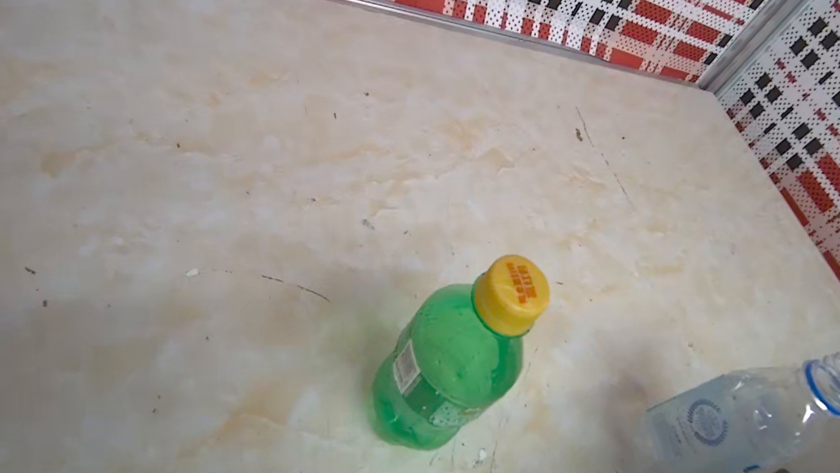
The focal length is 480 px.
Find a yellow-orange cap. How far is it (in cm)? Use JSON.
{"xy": [515, 293], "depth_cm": 20.4}
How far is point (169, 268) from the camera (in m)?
0.305
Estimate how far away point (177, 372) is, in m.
0.276
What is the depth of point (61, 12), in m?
0.371
